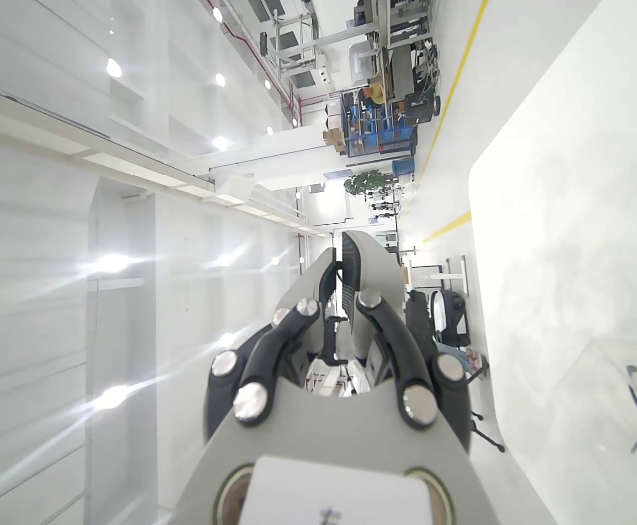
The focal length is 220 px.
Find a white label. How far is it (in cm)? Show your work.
Pixel: (288, 491)
Endpoints: (248, 490), (427, 490)
Size in pixels = 427 - 248 = 179 px
Physical size ≈ 3.8 cm
Depth = focal length · physical size / size in pixels = 220 · 3.8 / 179 = 4.7 cm
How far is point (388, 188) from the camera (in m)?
6.289
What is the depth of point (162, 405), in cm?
349.2
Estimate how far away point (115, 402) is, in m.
3.146
